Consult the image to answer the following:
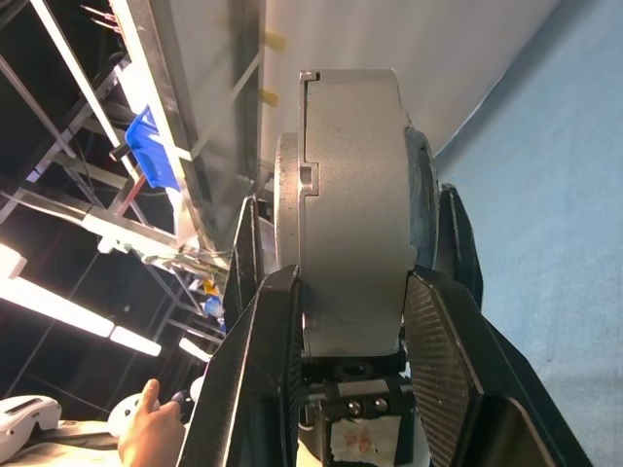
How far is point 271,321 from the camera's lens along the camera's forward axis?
0.235 feet

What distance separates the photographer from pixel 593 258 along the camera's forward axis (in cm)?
24.8

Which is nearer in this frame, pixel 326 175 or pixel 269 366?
pixel 269 366

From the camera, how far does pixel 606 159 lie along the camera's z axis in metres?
0.27

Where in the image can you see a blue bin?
(156, 145)

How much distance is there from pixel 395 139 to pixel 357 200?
0.02m

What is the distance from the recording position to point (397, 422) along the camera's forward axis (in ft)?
0.37

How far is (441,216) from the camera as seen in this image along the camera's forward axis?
0.370 feet

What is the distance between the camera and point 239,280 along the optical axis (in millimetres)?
113

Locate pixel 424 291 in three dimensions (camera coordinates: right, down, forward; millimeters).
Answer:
(24, 12, 79)

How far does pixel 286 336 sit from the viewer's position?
0.225 feet

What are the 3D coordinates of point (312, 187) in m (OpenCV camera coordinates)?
(0.001, -0.011, 0.090)

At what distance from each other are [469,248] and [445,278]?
0.109ft

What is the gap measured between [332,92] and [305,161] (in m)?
0.02

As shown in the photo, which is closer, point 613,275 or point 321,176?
point 321,176

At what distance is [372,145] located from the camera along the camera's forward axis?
9.2 centimetres

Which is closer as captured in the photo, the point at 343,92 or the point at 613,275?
the point at 343,92

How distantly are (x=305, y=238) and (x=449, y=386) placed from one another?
0.04 metres
